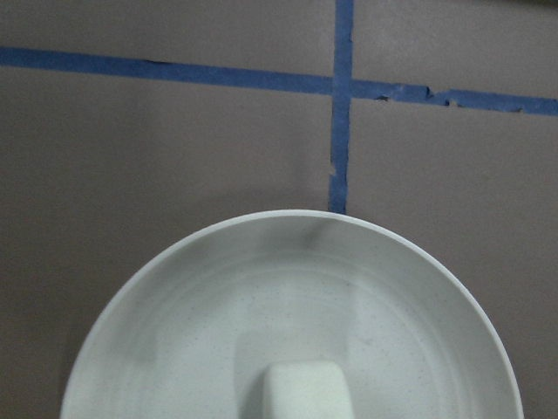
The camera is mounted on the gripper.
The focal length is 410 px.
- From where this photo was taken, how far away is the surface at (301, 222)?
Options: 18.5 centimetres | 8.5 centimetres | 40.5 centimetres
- 18.5 centimetres
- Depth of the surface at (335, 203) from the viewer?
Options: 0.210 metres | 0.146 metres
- 0.210 metres
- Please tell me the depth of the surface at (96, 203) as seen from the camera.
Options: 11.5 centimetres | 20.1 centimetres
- 20.1 centimetres
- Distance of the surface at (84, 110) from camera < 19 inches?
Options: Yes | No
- Yes
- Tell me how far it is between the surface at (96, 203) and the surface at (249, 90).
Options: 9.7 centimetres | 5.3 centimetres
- 9.7 centimetres
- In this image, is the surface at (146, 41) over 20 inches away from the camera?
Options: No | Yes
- No
